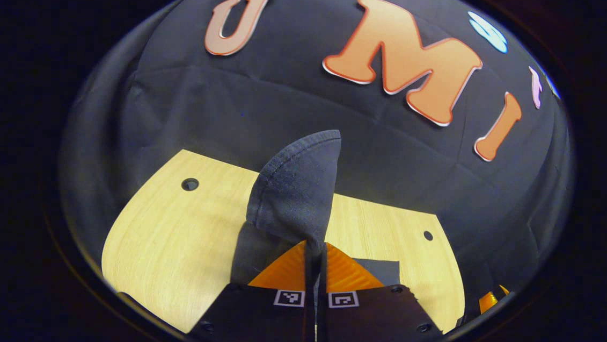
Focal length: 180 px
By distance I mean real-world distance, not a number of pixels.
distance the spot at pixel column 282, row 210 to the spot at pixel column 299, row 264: 2.1 inches.
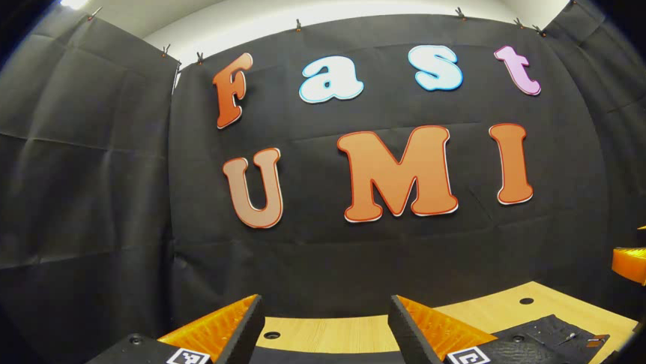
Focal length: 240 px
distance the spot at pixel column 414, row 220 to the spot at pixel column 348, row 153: 14.0 inches.
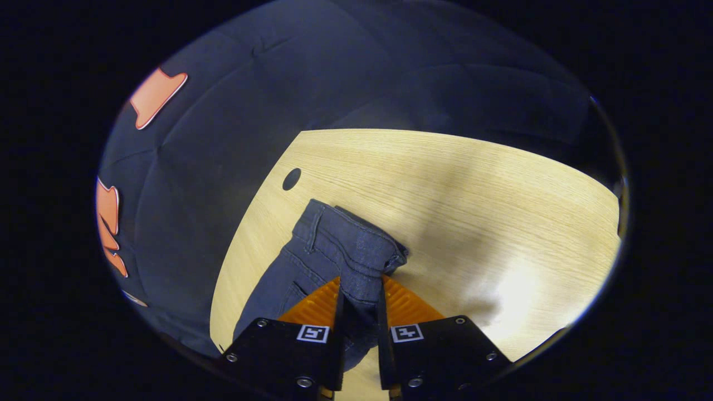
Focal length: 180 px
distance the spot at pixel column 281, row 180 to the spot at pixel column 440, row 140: 13.8 inches.
